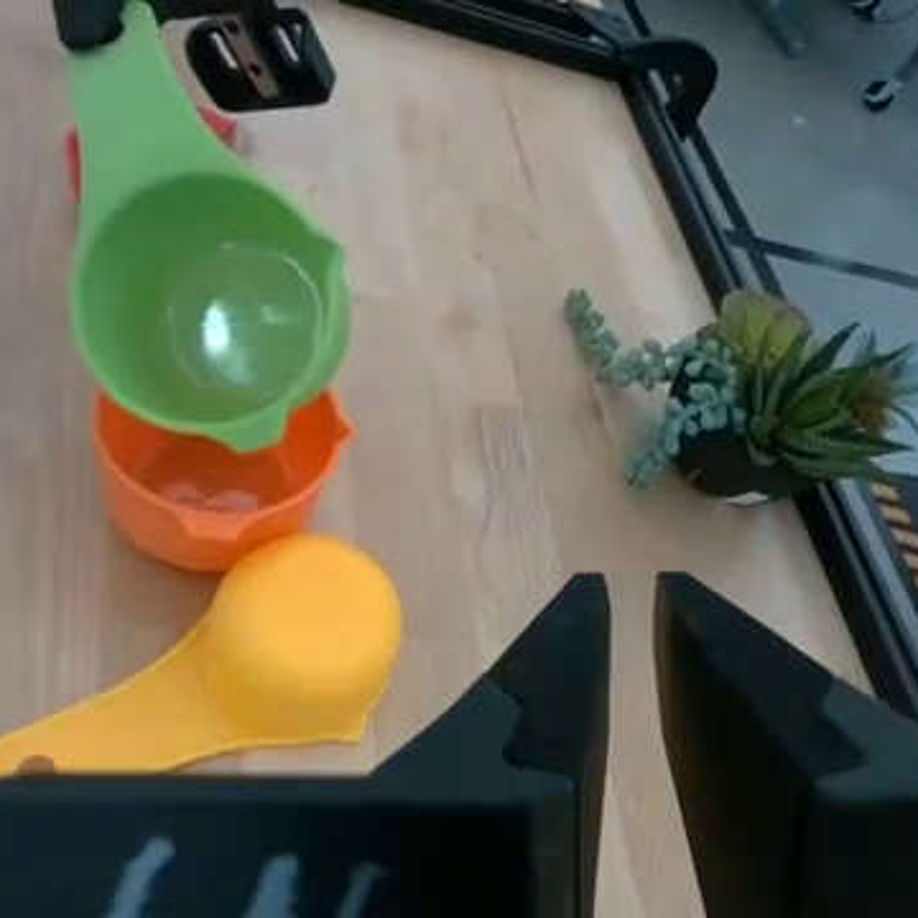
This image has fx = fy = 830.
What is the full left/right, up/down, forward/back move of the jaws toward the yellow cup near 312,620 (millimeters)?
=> 89 millimetres left, 90 millimetres down, 143 millimetres forward
